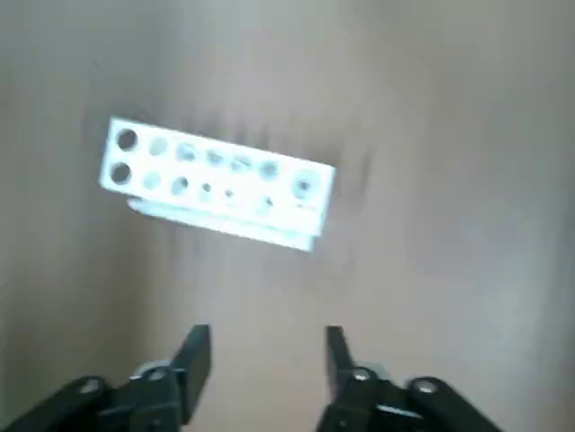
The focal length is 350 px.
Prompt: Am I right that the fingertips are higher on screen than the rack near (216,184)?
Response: No.

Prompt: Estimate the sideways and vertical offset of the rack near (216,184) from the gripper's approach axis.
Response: Go 6cm left and 7cm up.

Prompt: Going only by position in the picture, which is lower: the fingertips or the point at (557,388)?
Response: The point at (557,388) is lower in the picture.

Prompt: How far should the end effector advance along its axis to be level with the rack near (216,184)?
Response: 20cm along the approach axis.

